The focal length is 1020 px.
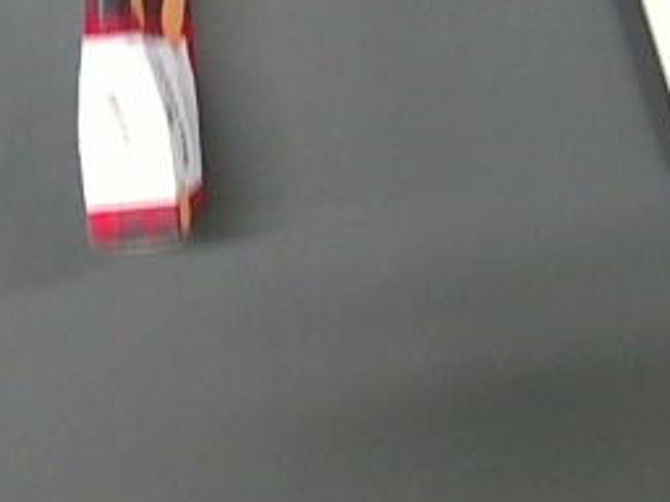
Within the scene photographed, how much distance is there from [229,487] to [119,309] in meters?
0.119

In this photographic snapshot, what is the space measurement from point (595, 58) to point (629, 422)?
0.655 feet

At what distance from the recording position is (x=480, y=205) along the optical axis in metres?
0.555

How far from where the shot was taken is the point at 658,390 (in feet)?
1.911

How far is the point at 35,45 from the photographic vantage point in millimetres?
522

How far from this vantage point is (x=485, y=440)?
22.86 inches

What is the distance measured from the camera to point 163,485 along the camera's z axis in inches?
22.57

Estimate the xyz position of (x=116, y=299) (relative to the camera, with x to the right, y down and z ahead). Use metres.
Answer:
(-0.121, 0.027, 0.551)

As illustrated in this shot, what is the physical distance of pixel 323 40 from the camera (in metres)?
0.533

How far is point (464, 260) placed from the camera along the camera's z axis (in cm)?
56.0

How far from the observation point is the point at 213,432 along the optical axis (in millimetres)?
569

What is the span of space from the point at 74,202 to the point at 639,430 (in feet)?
1.097

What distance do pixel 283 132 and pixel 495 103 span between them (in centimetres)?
11.2

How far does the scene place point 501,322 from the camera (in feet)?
1.865

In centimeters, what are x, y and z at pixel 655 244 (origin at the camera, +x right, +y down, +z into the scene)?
(16.8, -0.4, 56.7)

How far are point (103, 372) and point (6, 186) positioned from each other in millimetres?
116

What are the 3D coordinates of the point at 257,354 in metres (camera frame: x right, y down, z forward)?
(-0.044, 0.057, 0.562)

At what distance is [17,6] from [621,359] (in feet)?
1.239
